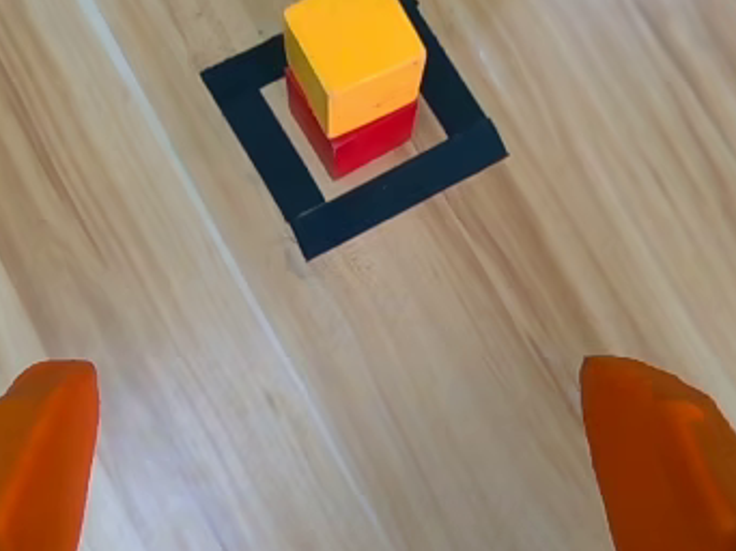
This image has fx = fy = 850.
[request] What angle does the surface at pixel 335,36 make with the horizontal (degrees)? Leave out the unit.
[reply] 3
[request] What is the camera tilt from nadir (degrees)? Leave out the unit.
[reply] 13
